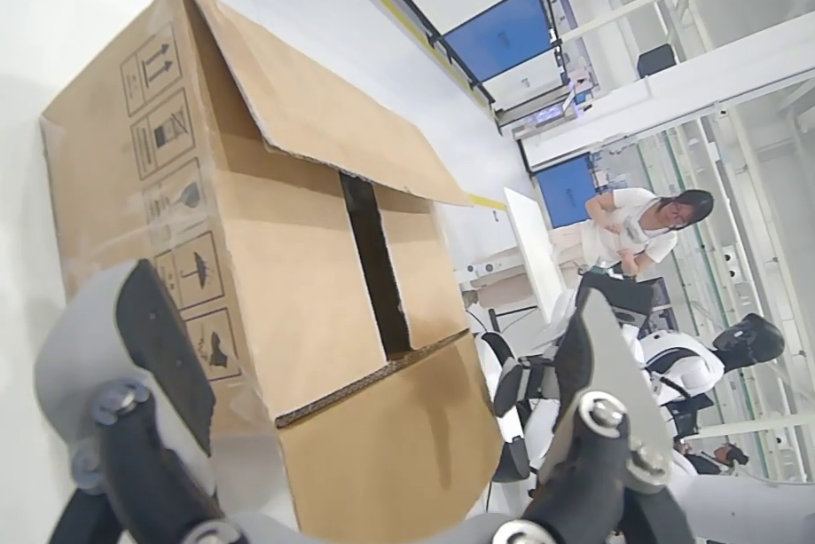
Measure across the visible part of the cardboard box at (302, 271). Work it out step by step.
Real size ~ 43.4 cm
Edges: (93, 61), (495, 465)
Size in pixels = sqrt((495 - 93)**2 + (465 - 61)**2) = 570 px
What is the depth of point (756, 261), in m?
5.193
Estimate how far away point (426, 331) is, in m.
0.365
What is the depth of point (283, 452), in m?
0.192
